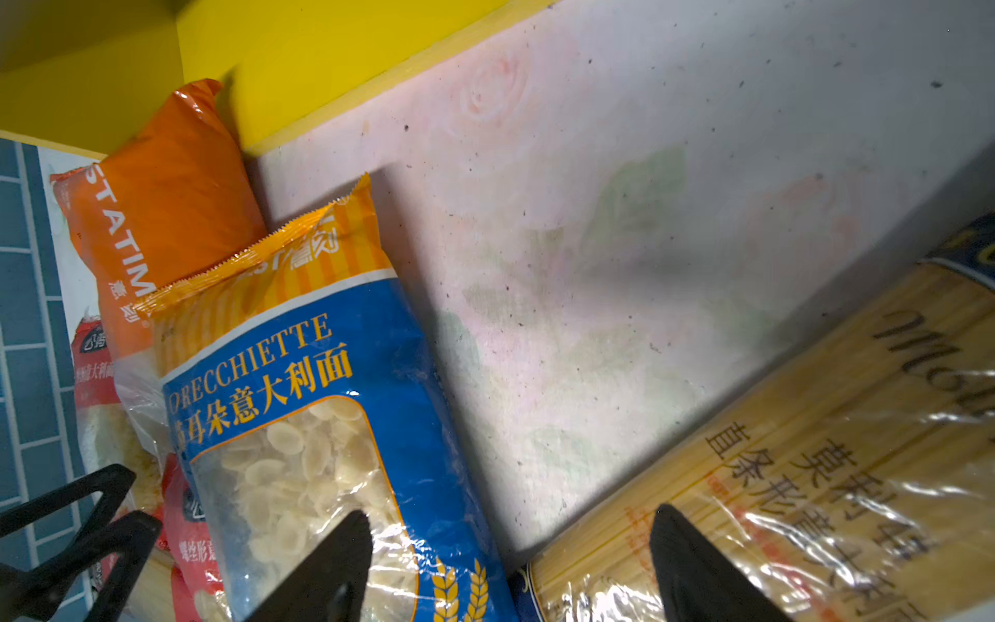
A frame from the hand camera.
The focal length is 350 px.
the orecchiette bag located at [301, 430] z-depth (millimeters) = 169
the dark blue spaghetti pack located at [807, 457] depth (from camera) (millimeters) = 118
